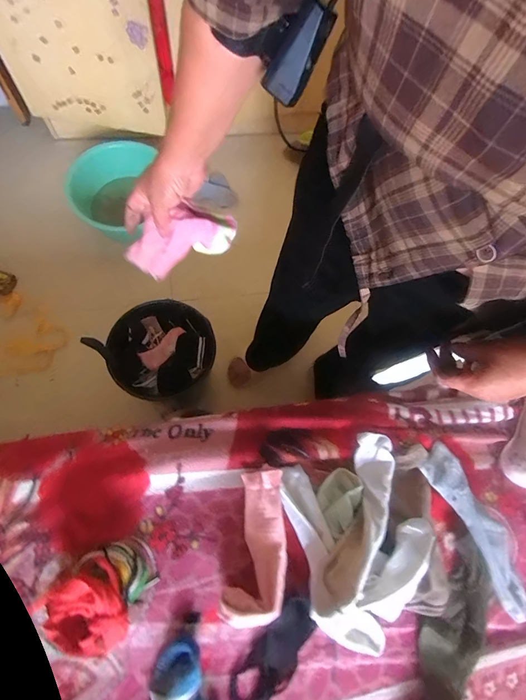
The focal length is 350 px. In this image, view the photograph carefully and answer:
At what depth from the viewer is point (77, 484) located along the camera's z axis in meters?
0.51

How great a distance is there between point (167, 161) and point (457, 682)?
0.76 meters

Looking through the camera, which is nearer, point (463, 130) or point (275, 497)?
point (463, 130)

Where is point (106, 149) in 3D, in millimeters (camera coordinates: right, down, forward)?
(-507, -649, 1146)

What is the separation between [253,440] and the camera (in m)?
0.56

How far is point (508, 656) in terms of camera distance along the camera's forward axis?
506 millimetres

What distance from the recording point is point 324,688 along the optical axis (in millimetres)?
468

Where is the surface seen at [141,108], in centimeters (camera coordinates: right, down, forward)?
(-38.4, -76.8, 112.4)

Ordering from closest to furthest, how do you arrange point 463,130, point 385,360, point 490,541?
1. point 463,130
2. point 490,541
3. point 385,360

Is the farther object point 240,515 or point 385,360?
point 385,360

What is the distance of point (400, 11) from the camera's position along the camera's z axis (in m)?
0.14

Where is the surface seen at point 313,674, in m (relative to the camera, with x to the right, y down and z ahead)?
(0.067, 0.428, 0.467)

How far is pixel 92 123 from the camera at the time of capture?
118.2cm

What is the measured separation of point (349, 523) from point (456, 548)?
17.6 cm

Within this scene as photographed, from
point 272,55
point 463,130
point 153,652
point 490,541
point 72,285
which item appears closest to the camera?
point 463,130

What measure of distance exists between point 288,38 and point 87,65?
1.06 meters

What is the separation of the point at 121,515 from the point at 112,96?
47.47 inches

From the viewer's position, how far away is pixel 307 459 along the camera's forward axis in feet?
1.81

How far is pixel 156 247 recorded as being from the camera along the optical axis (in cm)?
47.8

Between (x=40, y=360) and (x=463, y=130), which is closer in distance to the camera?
(x=463, y=130)

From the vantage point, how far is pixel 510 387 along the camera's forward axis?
0.33 m

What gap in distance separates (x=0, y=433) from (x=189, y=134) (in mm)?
1028

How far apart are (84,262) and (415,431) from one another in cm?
123.0
